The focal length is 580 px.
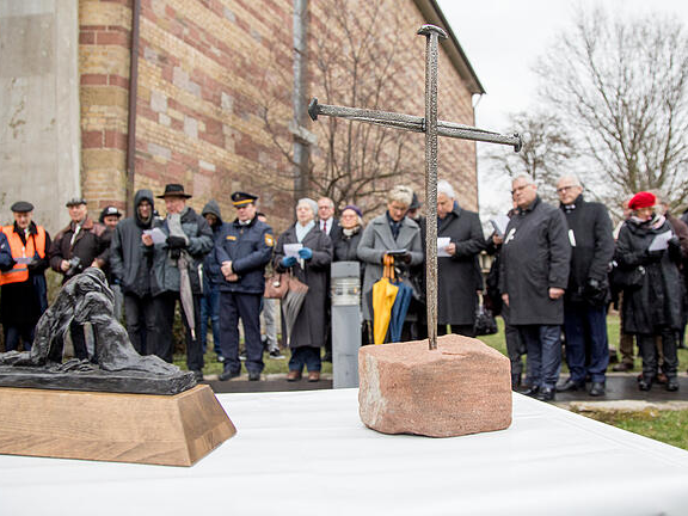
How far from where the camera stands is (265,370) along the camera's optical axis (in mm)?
7213

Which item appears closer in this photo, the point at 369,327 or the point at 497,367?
the point at 497,367

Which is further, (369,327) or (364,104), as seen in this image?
(364,104)

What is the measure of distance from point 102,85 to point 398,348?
8.65 meters

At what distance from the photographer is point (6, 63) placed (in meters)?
9.15

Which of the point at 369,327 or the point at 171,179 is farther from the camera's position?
the point at 171,179

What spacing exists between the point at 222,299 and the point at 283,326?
824 mm

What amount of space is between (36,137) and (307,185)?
221 inches

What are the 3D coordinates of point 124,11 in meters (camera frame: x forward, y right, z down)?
(9.32, -3.38, -3.82)

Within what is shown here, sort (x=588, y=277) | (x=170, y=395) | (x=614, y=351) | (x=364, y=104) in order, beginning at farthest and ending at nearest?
(x=364, y=104)
(x=614, y=351)
(x=588, y=277)
(x=170, y=395)

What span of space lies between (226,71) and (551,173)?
41.9 feet

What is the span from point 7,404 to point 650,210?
18.8ft

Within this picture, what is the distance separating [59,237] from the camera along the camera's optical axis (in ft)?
23.7

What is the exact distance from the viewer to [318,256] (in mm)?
6123

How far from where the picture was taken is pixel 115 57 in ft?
30.3

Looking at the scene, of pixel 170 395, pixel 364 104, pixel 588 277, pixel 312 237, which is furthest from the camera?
pixel 364 104

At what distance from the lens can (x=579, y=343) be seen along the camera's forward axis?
5.57m

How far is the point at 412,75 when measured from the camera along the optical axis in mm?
17321

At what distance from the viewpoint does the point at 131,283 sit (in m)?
6.28

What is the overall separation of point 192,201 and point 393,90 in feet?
18.7

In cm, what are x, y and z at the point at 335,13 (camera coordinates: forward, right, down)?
(1336, -19, -556)

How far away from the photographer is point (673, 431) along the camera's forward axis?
3.85 meters

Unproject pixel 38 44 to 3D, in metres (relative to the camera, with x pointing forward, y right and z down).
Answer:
(8.96, -4.48, -3.14)
